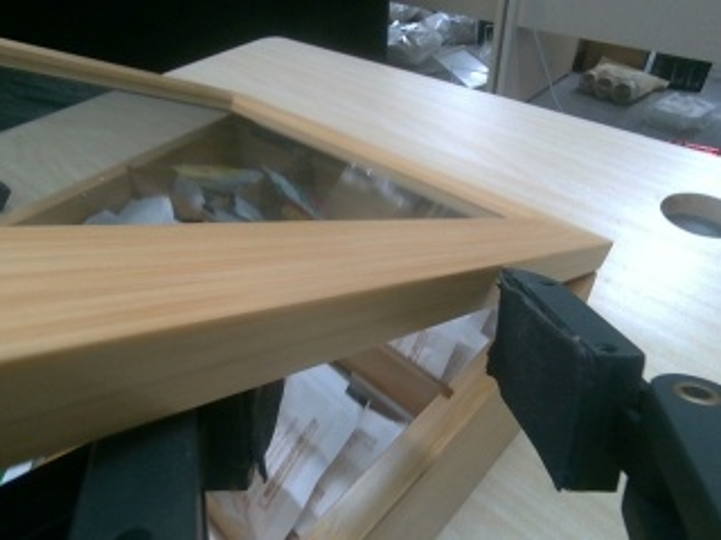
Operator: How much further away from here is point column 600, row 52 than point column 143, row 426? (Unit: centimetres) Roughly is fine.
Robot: 189 cm
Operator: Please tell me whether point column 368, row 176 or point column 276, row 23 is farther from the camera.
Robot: point column 276, row 23
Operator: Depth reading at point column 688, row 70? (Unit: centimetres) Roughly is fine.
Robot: 184 cm
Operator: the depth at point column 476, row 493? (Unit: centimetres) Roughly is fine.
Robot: 20 cm
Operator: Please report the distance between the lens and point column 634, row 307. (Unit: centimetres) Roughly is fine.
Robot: 27 cm
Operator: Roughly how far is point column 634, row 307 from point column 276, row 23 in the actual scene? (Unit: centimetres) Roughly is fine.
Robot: 110 cm
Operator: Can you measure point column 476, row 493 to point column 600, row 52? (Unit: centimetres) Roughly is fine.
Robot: 219 cm
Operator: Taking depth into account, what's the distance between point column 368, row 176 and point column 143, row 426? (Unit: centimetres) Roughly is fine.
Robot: 20 cm
